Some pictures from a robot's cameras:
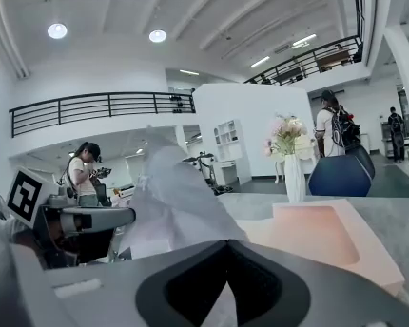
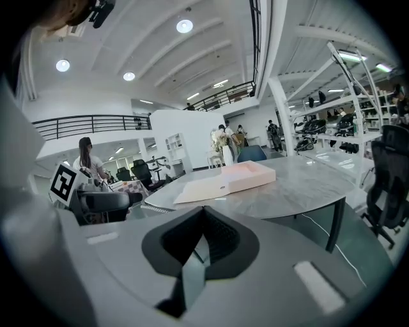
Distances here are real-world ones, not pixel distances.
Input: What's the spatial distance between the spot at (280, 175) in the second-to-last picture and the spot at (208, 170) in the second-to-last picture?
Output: Approximately 8.1ft
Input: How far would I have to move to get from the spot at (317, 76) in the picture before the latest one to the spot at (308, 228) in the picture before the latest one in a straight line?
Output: Approximately 16.2ft
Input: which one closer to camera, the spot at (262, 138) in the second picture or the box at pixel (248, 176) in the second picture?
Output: The box at pixel (248, 176) in the second picture
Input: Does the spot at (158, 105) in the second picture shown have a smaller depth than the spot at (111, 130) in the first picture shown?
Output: No
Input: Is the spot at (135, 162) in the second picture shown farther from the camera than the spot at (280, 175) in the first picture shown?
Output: No
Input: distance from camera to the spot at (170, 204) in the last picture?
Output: Approximately 1.6ft
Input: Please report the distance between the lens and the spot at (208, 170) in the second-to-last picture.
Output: Approximately 16.4ft
